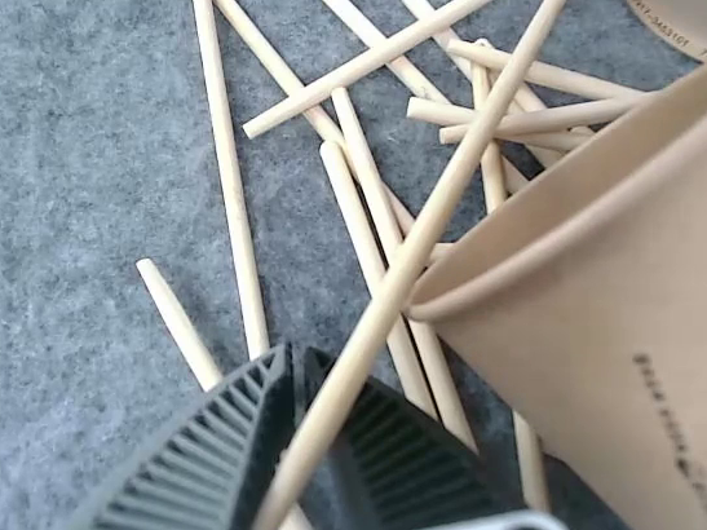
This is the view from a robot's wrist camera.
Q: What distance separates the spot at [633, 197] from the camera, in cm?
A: around 6.4 cm
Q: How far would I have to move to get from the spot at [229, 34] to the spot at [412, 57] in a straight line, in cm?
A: around 5.7 cm
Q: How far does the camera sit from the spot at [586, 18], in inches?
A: around 6.9 in
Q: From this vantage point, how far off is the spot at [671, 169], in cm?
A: around 6.2 cm
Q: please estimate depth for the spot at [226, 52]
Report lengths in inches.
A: around 7.0 in
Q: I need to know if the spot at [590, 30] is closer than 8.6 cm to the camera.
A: no
